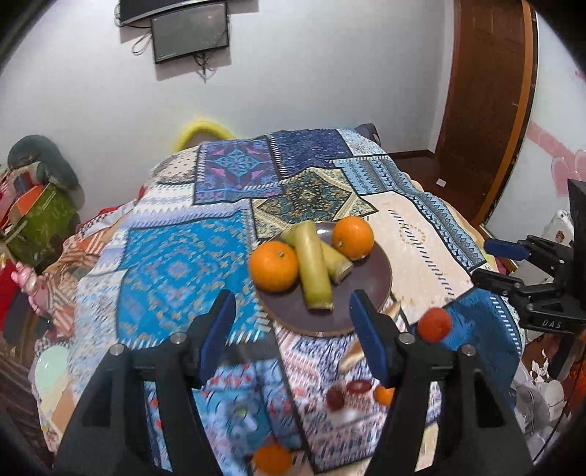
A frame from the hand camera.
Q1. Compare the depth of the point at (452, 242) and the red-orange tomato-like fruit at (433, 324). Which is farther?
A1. The point at (452, 242) is the farther one.

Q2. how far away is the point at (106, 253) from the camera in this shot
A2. Roughly 32.1cm from the viewpoint.

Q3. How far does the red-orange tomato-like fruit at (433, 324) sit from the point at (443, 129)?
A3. About 219.7cm apart.

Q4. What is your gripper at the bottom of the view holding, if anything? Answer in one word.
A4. Nothing

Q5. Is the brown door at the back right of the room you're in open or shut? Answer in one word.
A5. Open

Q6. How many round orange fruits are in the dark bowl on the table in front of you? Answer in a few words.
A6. Two

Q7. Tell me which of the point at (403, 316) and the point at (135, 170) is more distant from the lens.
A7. The point at (135, 170), it's more distant.

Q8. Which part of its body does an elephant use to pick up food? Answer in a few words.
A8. Its trunk

